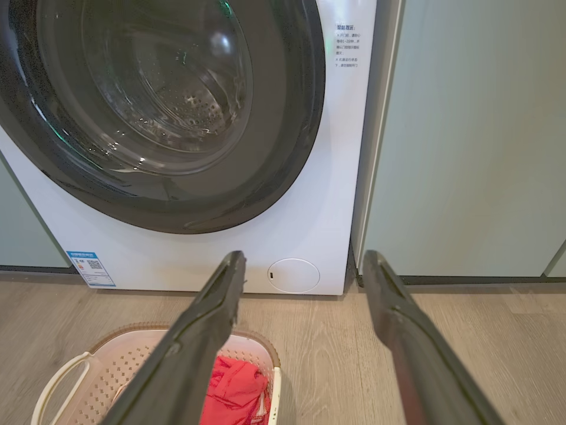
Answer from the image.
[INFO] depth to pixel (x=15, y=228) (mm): 620
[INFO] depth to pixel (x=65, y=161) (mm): 475
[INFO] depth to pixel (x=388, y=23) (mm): 359
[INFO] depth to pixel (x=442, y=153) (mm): 453
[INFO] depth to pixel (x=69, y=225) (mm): 586
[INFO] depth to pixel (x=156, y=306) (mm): 688
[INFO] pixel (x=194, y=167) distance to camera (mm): 481
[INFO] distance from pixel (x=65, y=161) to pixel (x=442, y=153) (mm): 604
